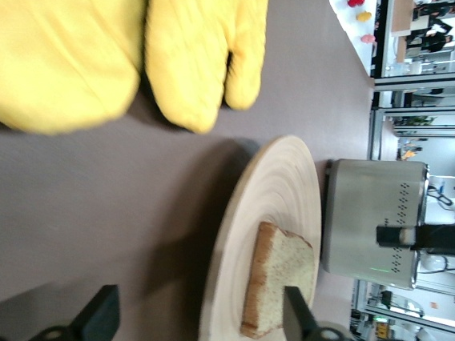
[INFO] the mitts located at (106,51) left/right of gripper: left
